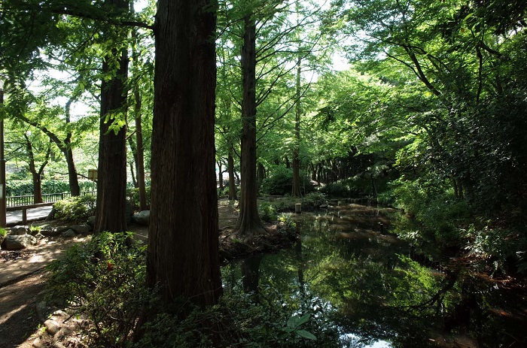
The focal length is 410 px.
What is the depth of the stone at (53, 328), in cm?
390.0
